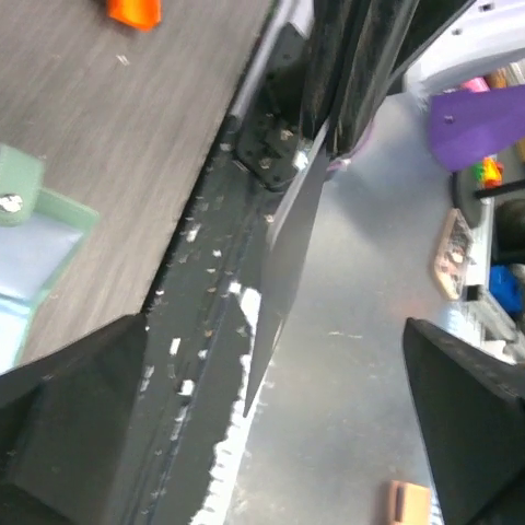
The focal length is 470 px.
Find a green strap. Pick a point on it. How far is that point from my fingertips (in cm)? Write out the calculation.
Where the fingertips would meet: pixel (270, 322), depth ≈ 14.9 cm
Green strap: pixel (15, 175), depth ≈ 22.8 cm
Ahead = object depth − fingertip depth = 22.8 − 14.9 = 7.9 cm
Right of the fingertips ≈ -12.6 cm
Down from the fingertips ≈ -6.1 cm
Straight-line distance = √(ahead² + right² + down²) = √(7.9² + (-12.6)² + (-6.1)²) = 16.1 cm
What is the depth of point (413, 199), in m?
0.693
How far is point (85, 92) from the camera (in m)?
0.342
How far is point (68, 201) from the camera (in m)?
0.261
